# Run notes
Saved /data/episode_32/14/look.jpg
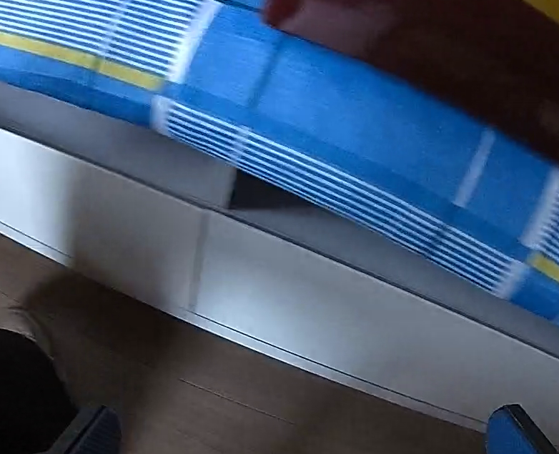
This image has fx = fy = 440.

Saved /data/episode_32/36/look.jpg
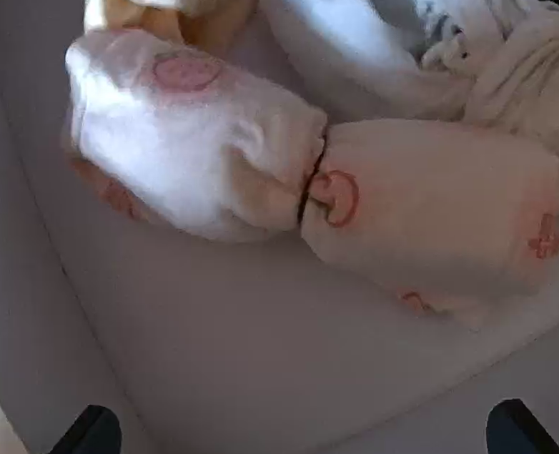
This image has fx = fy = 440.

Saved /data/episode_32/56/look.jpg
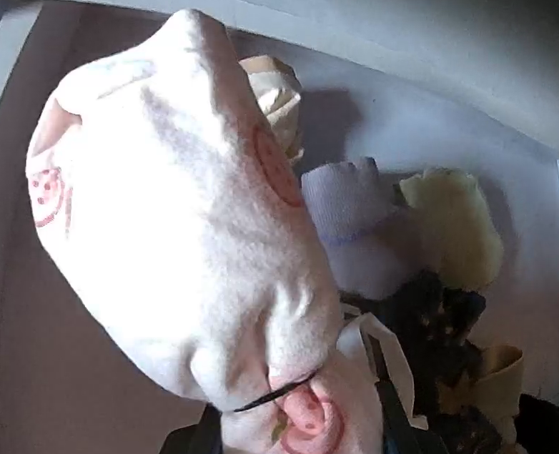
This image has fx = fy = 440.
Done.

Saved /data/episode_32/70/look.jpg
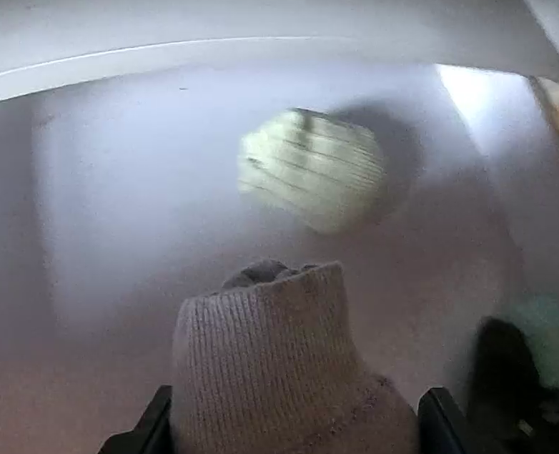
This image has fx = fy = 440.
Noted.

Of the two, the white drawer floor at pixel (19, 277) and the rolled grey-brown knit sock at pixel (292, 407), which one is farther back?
The white drawer floor.
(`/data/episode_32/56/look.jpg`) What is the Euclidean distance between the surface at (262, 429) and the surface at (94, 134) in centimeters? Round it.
7 centimeters.
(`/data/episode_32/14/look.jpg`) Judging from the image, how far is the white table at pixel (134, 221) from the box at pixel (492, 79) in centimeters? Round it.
28 centimeters.
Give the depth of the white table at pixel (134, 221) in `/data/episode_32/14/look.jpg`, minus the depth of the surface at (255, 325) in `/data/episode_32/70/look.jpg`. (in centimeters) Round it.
25 centimeters.
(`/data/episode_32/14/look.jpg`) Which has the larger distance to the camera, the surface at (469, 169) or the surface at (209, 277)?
The surface at (209, 277).
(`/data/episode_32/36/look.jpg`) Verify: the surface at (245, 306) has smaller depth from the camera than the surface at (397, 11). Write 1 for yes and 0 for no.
0
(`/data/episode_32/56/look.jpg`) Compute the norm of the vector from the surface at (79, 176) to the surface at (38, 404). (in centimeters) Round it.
13 centimeters.
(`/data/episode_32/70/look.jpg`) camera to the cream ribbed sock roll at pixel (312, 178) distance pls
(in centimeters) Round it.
23 centimeters.
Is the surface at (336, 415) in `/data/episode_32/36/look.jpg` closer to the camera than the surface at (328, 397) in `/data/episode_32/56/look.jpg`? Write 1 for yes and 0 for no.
0
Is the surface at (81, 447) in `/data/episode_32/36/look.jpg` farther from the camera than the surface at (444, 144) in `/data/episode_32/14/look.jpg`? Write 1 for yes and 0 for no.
0
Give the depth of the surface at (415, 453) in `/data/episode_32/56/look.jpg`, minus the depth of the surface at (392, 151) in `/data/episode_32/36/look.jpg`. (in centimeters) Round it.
-3 centimeters.
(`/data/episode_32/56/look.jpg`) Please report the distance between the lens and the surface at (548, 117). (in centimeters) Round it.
23 centimeters.
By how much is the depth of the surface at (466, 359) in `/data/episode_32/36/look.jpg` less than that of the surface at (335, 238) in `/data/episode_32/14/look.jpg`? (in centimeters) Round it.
14 centimeters.
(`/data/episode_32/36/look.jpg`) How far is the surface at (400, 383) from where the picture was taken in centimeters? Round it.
15 centimeters.
